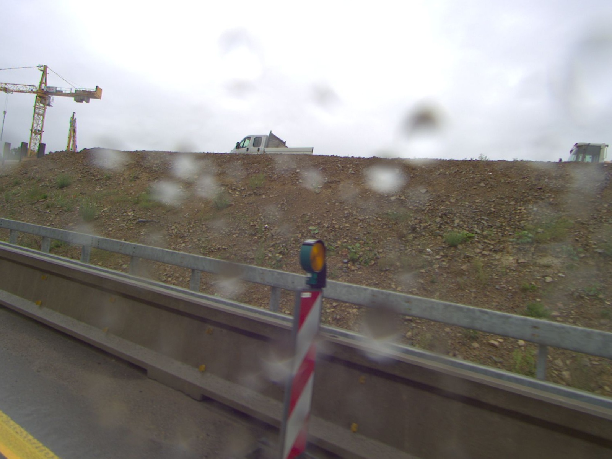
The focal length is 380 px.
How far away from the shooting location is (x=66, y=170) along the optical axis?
68.2 feet

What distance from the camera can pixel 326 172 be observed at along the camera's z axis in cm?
1447

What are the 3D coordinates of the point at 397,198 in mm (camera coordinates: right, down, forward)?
(2800, -915, 11661)

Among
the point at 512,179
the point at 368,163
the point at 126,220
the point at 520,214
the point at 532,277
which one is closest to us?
the point at 532,277

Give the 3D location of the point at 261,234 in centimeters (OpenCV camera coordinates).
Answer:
(-126, 13, 1079)

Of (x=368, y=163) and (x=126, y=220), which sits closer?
(x=126, y=220)

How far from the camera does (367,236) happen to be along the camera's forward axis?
9921 millimetres

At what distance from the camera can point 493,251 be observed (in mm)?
8670

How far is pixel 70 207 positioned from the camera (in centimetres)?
1473

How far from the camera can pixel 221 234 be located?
11300 mm

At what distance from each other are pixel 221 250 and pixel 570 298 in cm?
779

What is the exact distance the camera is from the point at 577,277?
7467 mm

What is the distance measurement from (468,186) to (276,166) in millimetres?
7689

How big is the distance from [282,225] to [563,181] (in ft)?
26.6

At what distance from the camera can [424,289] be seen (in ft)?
24.9

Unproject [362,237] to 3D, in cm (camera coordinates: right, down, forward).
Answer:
(148, 20, 990)

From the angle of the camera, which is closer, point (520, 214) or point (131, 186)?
point (520, 214)

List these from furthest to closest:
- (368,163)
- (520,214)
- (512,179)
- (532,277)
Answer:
(368,163) → (512,179) → (520,214) → (532,277)

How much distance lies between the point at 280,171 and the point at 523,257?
954 cm

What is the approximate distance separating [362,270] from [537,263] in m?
3.66

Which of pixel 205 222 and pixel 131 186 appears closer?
pixel 205 222

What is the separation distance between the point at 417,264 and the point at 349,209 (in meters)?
3.70

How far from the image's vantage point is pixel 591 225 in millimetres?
8878
